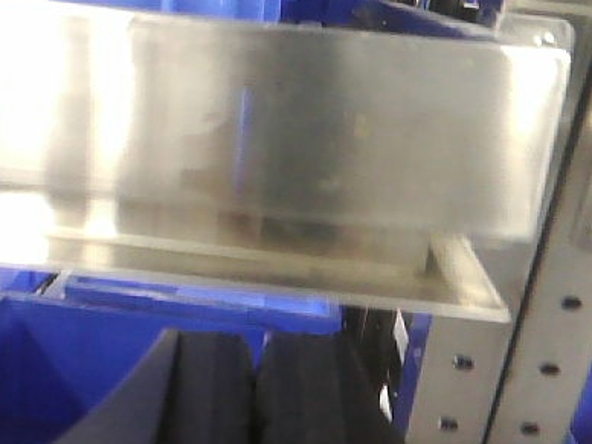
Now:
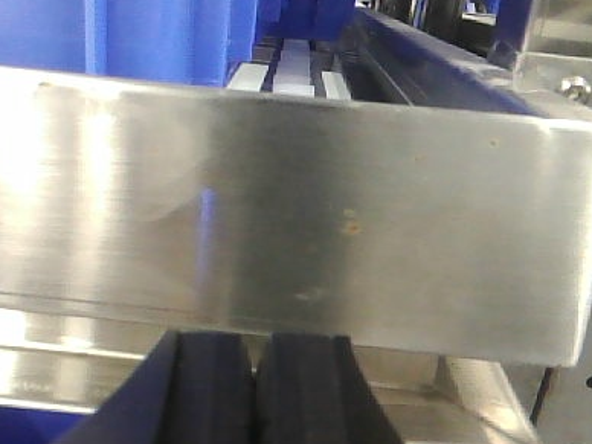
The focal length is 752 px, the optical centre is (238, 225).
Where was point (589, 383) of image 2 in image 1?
[563, 305]
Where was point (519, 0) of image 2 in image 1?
out of view
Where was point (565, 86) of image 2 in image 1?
[536, 41]
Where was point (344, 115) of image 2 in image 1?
[356, 44]
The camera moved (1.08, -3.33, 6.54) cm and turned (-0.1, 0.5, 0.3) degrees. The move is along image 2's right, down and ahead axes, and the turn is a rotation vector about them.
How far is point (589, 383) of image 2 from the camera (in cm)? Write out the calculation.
Match in image 1: (563, 305)
Lens distortion: small
With the camera's turn undone = (563, 305) rotated by (0.1, -0.5, -0.3) degrees = (556, 302)
Parallax in y = 302 - 383 = -81 px
Pixels from centre = 302 - 225 = 77 px
Depth = (focal length × move down - pixels from centre × move ahead) / parallax = (752 × (-3.33) - 77 × 6.54) / (-81) = (-2504.16 - 503.58) / (-81) = -3007.74 / (-81) = 37.1 cm
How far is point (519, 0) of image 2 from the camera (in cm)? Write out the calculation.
Match in image 1: out of view, so can't triangulate
Depth ≈ 29.7 cm
